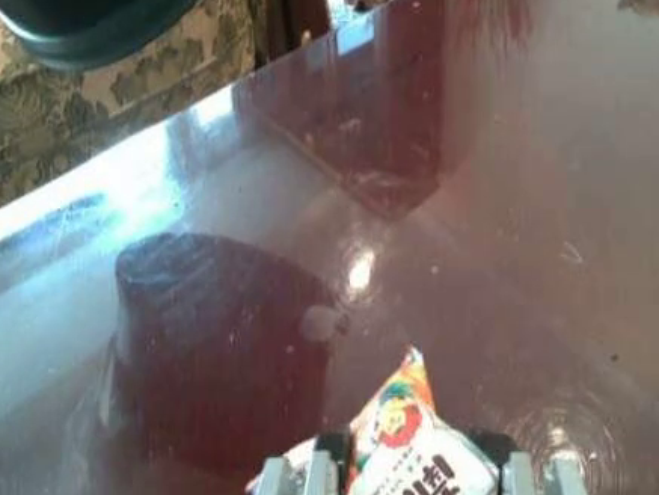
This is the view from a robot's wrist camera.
[request] What's the camera depth reading for the spot at <116, 423>? Give it in cm. No need to be exact.
[reply] 26
[request] How far into the scene is the spot at <602, 486>, counting from the camera? Give it in cm. No need to be exact.
[reply] 20
[request] The spot at <296, 166> — depth? Give it in cm. No need to be exact.
[reply] 37
[request] How far away from the viewer does the spot at <587, 432> sit? Give it in cm. No need to be exact.
[reply] 22
[request] What depth would a depth sensor at the camera report for the spot at <605, 251>? Give it in cm. No need to be exact.
[reply] 28
[request] Compared with the spot at <264, 287>, is the spot at <638, 368> closer to the camera?
[reply] yes
[request] how far away is the spot at <264, 287> from the spot at <602, 486>
Give it in cm. No need to be exact.
[reply] 20
[request] In three-dimensional space, how far apart are the spot at <116, 423> and the spot at <587, 432>? Give it in cm. No need to be exact.
[reply] 24
